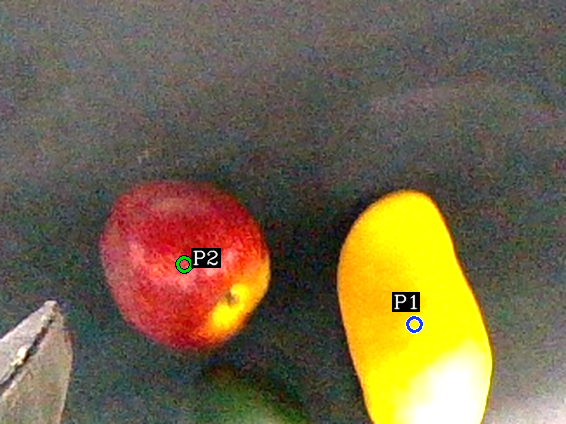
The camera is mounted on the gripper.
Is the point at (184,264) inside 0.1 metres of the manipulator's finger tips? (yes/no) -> No
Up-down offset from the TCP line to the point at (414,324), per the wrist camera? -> Go 0.114 metres down.
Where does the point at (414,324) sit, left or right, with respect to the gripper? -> Going by the photo, right.
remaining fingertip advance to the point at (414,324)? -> Approx. 0.122 metres.
